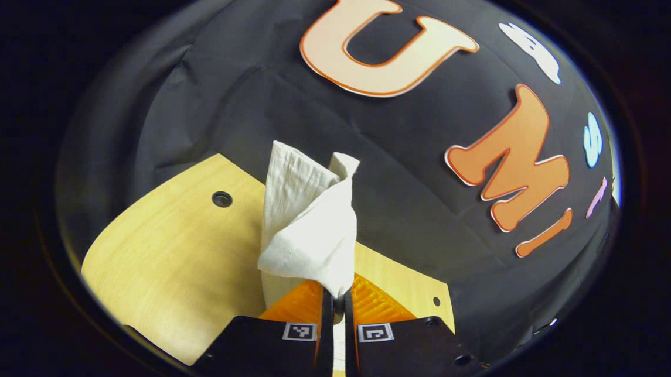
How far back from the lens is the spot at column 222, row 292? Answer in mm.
270
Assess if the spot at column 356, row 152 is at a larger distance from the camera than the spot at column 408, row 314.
Yes
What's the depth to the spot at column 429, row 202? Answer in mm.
412
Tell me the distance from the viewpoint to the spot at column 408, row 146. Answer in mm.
354
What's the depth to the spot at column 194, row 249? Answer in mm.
297
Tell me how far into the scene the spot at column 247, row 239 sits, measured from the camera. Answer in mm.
403
